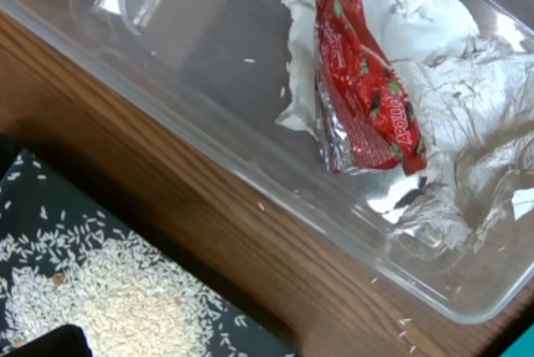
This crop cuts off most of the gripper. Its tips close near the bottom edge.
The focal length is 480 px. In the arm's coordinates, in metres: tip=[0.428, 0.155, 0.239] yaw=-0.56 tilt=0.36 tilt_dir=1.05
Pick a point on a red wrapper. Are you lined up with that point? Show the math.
Red wrapper: at (371, 137)
Where the gripper would land: (322, 213)
Error right in the image ≈ 0.028 m
Error up in the image ≈ 0.042 m
Image right, in the arm's axes = (cos(yaw), sin(yaw)) = (cos(-0.56), sin(-0.56)) = (0.847, -0.531)
Image up, in the arm's axes = (-sin(yaw), cos(yaw)) = (0.531, 0.847)
Move = error right × image right + error up × image up = 0.028 × (0.847, -0.531) + 0.042 × (0.531, 0.847) = (0.046, 0.021) m
Goal = tip + move = (0.428, 0.155) + (0.046, 0.021) = (0.474, 0.176) m
Distance to move = √(0.046² + 0.021²) = 0.051 m
Lined up (within 0.02 m)? 0.051 ≥ 0.02, so no
